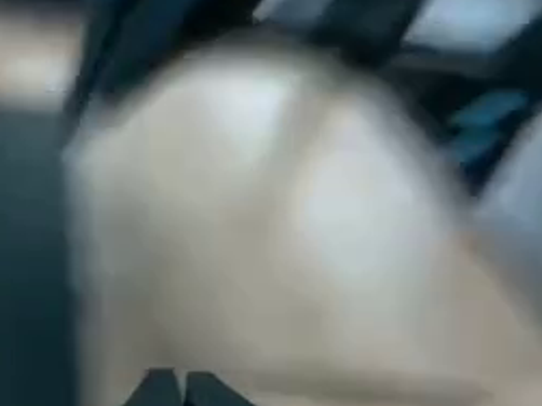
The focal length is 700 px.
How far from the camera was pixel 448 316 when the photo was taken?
36.5 centimetres

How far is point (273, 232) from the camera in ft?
1.24

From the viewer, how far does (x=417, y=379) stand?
320 mm

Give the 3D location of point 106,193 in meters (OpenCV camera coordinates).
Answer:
(-0.085, -0.006, 0.359)

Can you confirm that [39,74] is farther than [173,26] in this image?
Yes

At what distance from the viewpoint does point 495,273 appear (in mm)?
411

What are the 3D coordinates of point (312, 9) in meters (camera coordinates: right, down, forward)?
(0.013, -0.069, 0.269)

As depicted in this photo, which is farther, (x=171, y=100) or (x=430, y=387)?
(x=171, y=100)

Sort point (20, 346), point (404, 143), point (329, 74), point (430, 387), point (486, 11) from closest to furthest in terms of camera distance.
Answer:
point (20, 346)
point (430, 387)
point (404, 143)
point (329, 74)
point (486, 11)

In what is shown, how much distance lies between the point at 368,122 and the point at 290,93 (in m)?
0.06

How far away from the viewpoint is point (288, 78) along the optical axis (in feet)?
1.79

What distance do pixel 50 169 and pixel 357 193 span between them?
182 mm

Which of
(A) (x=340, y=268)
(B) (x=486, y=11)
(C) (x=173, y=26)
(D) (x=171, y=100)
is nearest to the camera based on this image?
(C) (x=173, y=26)

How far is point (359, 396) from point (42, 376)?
0.13 m

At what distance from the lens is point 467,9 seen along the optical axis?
0.73m

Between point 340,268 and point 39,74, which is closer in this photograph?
point 340,268

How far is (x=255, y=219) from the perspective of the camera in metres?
0.38

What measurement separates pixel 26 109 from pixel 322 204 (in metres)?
0.18

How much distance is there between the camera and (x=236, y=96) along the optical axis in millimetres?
496

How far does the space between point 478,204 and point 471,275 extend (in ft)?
0.28

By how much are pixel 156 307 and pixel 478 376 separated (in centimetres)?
14.8

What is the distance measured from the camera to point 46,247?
12.18 inches

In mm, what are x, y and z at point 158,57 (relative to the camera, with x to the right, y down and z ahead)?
(-38, -48, 237)
